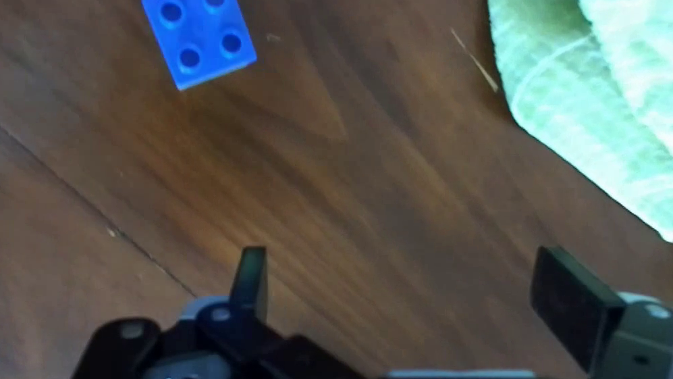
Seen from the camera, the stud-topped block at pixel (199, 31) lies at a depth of 17.8 centimetres.
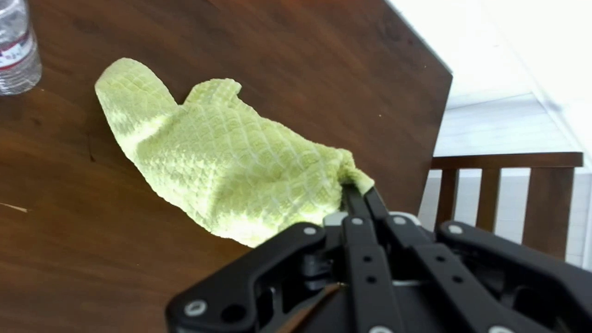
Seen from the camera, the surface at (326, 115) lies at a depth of 58.3 centimetres.
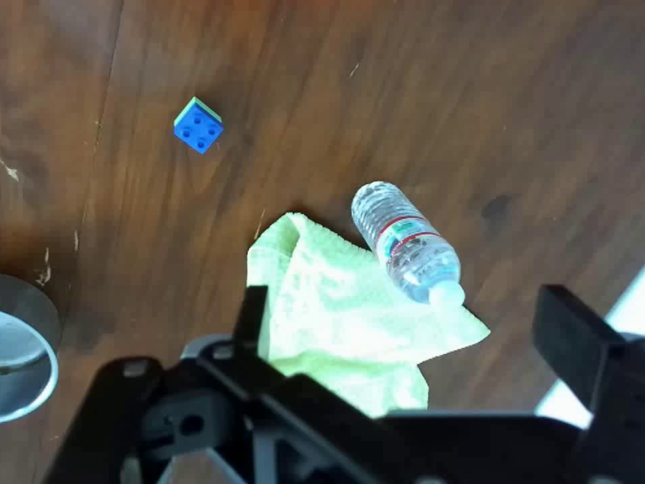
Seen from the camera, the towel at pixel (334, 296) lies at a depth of 57.8 centimetres.
